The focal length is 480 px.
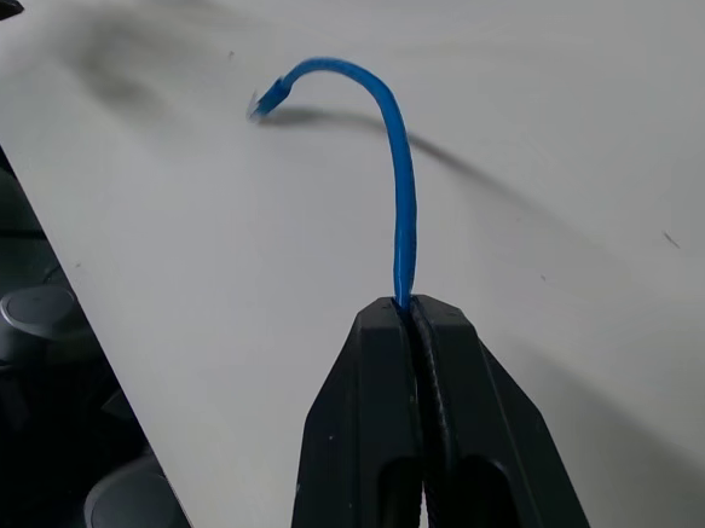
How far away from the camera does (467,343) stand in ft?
0.240

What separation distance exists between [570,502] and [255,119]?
9.49 inches

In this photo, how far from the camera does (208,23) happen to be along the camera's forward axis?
1.034ft

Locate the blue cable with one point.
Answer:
(400, 208)

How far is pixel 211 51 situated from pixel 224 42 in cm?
1.0

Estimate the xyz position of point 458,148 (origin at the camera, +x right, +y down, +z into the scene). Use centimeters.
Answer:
(4.5, -4.9, 20.2)

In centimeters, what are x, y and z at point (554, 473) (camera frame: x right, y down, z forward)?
(2.6, 2.7, 6.0)

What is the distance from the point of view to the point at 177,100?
29.5cm

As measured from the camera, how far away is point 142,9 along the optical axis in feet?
1.162

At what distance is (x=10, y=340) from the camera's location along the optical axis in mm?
435

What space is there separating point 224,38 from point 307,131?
4.57 inches

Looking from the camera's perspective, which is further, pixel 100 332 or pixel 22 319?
pixel 22 319

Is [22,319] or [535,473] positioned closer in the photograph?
[535,473]

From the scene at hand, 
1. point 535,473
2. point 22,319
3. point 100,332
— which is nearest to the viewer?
point 535,473

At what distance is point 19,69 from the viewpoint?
15.37 inches

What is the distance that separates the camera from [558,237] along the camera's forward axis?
17.3 cm

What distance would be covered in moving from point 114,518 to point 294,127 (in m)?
0.317

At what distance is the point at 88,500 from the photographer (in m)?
0.364
